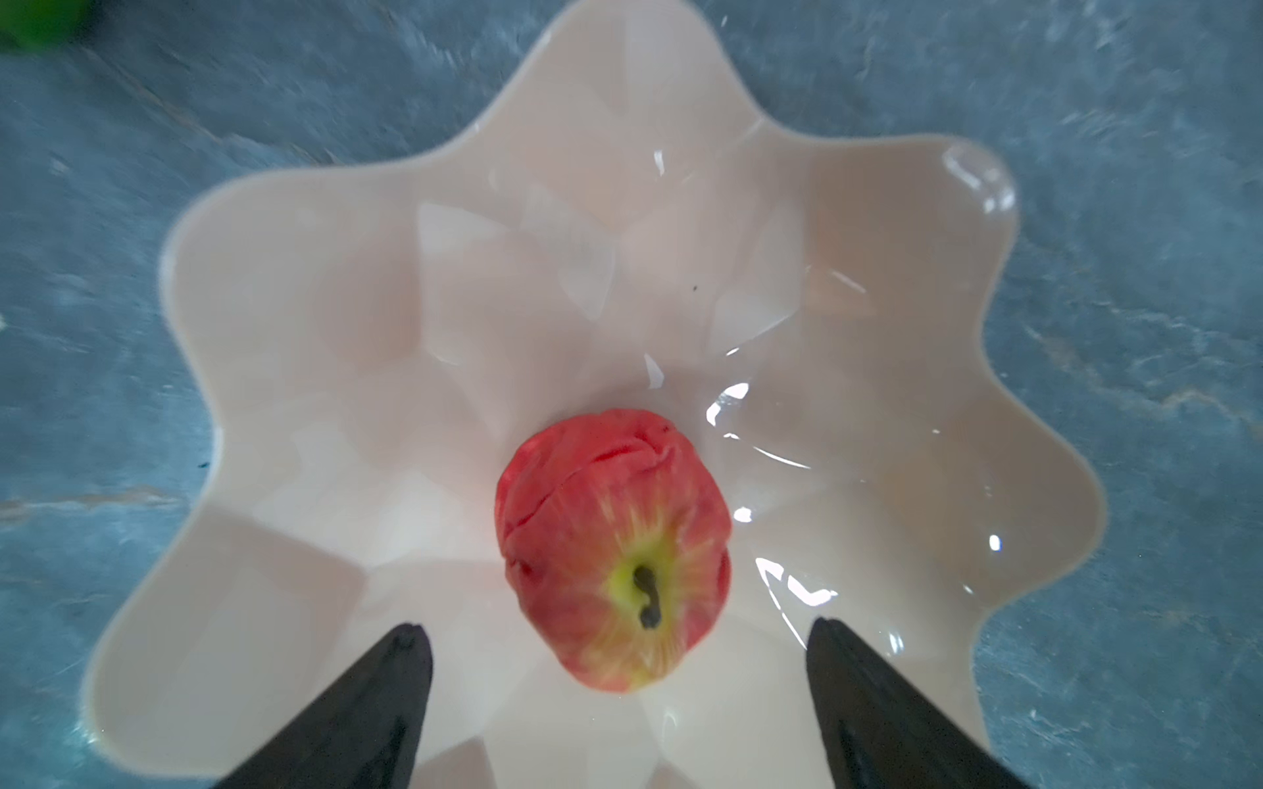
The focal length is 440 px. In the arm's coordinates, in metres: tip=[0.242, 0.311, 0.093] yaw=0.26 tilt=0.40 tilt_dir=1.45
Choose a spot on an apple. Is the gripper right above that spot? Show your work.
Apple: pixel (612, 511)
Going straight down, the gripper lands at: (605, 614)
Offset right in the picture ≈ 0.002 m
Offset up in the picture ≈ 0.022 m
Picture right, in the arm's axes = (cos(yaw), sin(yaw)) = (cos(0.26), sin(0.26)) = (0.966, 0.257)
Picture up, in the arm's axes = (-sin(yaw), cos(yaw)) = (-0.257, 0.966)
Move = offset right × picture right + offset up × picture up = 0.002 × (0.966, 0.257) + 0.022 × (-0.257, 0.966) = (-0.004, 0.022) m
New position = tip + move = (0.242, 0.311) + (-0.004, 0.022) = (0.238, 0.333) m
Distance to move = √((-0.004)² + 0.022²) = 0.022 m
Lined up (within 0.02 m)? 0.022 ≥ 0.02, so no
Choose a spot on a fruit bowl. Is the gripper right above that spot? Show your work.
Fruit bowl: pixel (629, 250)
Going straight down, the gripper lands at: (605, 614)
Offset right in the picture ≈ 0.014 m
Offset up in the picture ≈ 0.087 m
Picture right, in the arm's axes = (cos(yaw), sin(yaw)) = (cos(0.26), sin(0.26)) = (0.966, 0.257)
Picture up, in the arm's axes = (-sin(yaw), cos(yaw)) = (-0.257, 0.966)
Move = offset right × picture right + offset up × picture up = 0.014 × (0.966, 0.257) + 0.087 × (-0.257, 0.966) = (-0.009, 0.088) m
New position = tip + move = (0.242, 0.311) + (-0.009, 0.088) = (0.233, 0.399) m
Distance to move = √((-0.009)² + 0.088²) = 0.088 m
Lined up (within 0.02 m)? 0.088 ≥ 0.02, so no
